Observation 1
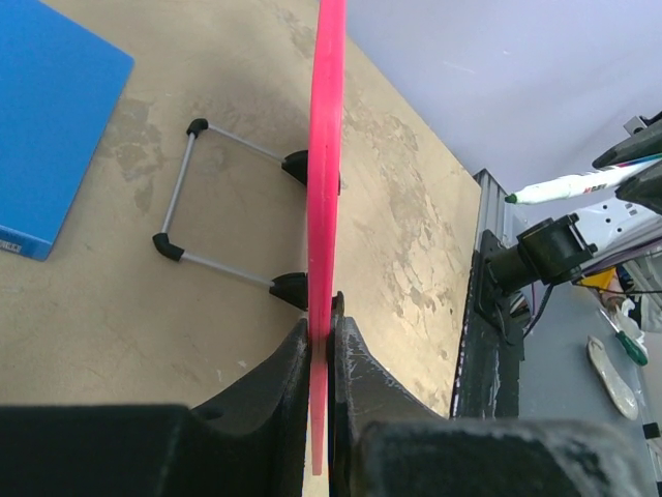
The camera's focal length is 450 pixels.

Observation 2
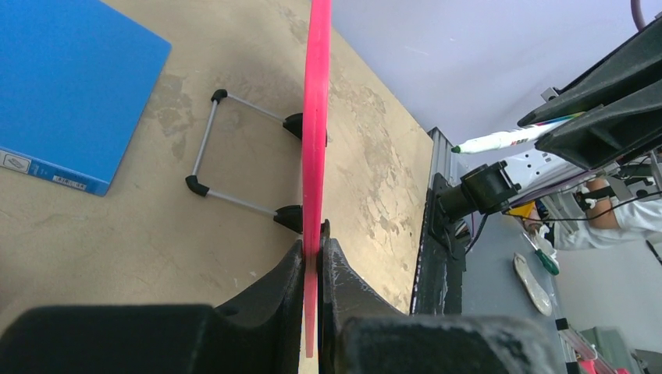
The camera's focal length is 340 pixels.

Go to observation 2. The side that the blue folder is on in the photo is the left.
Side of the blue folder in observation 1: left.
